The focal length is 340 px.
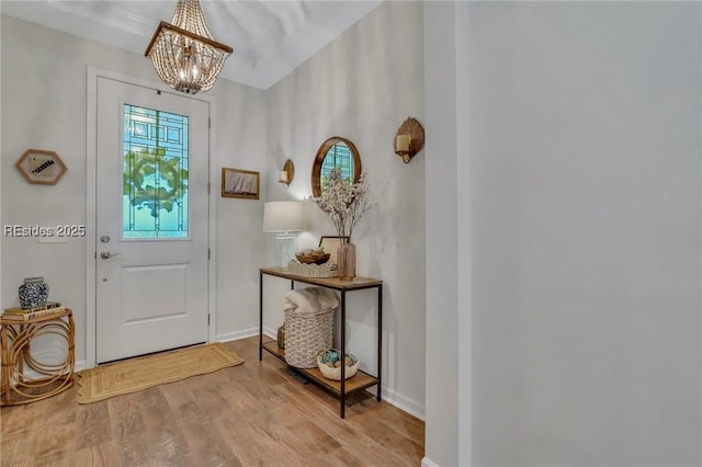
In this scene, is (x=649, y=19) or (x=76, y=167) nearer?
(x=649, y=19)

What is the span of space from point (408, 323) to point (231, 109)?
284 cm

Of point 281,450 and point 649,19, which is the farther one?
point 281,450

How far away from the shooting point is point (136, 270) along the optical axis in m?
2.99

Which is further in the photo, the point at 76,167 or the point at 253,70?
the point at 253,70

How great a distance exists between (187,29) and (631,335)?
2.85 m

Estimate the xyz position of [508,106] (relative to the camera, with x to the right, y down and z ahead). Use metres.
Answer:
(0.64, -0.52, 1.37)

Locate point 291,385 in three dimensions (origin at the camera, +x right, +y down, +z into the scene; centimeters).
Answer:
(-44, 112, 247)

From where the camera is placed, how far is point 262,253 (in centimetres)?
372

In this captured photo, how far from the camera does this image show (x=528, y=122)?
4.31 feet

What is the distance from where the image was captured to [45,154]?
2.58 meters

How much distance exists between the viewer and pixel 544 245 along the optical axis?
4.17ft

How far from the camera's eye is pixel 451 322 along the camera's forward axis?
57.5 inches

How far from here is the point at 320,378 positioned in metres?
2.26

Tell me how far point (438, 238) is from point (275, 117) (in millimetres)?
2704

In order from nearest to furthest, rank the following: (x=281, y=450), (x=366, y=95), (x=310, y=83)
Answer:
(x=281, y=450) < (x=366, y=95) < (x=310, y=83)

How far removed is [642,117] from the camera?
3.42 feet

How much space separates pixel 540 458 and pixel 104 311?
3.21 metres

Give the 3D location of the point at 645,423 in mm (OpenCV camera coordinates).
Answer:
(918, 593, 1046)

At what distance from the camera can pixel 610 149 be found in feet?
3.63

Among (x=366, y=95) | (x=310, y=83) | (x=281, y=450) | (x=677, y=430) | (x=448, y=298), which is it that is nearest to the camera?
(x=677, y=430)

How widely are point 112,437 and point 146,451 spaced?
27cm

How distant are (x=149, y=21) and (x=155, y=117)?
77 centimetres
